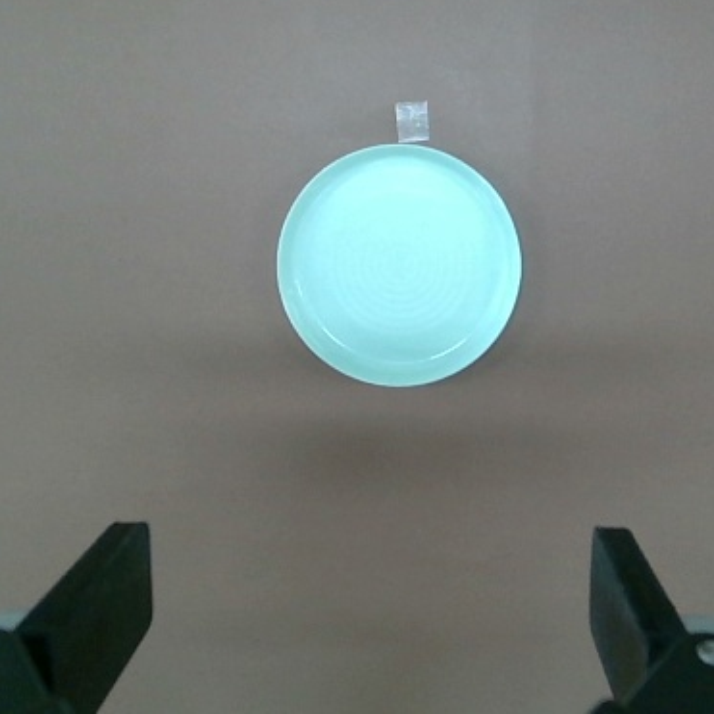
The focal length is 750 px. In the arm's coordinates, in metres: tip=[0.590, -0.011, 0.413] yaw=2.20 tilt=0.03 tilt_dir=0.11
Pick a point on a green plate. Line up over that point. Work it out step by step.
Green plate: pixel (399, 251)
Spot straight below the gripper: (414, 280)
Offset right in the image: about -0.012 m
Offset up in the image: about 0.023 m
Image right, in the arm's axes = (cos(yaw), sin(yaw)) = (cos(2.20), sin(2.20)) = (-0.589, 0.808)
Image up, in the arm's axes = (-sin(yaw), cos(yaw)) = (-0.808, -0.589)
Move = offset right * image right + offset up * image up = -0.012 * (-0.589, 0.808) + 0.023 * (-0.808, -0.589) = (-0.012, -0.023) m
Target = tip + move = (0.590, -0.011) + (-0.012, -0.023) = (0.578, -0.034) m
Distance to move = sqrt((-0.012)^2 + (-0.023)^2) = 0.026 m
Lined up before moving (within 0.02 m)? 0.026 >= 0.02, so no
